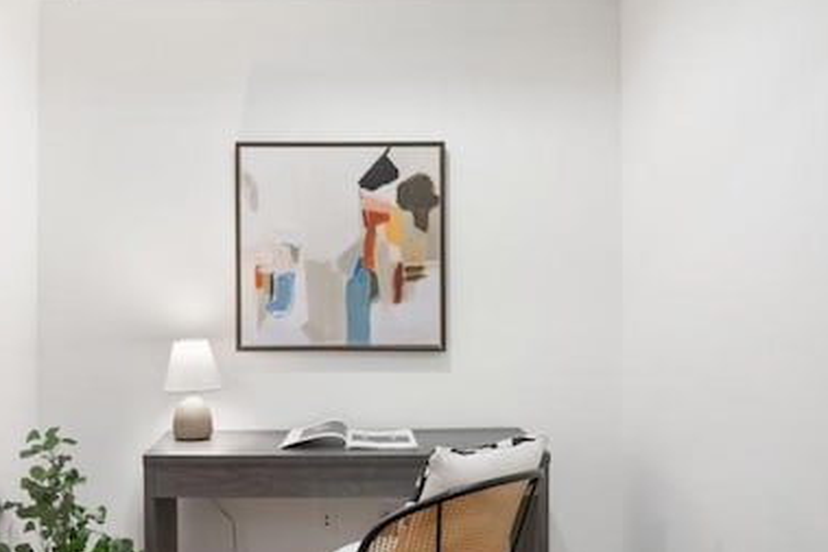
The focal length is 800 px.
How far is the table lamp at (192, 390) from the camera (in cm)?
281.1
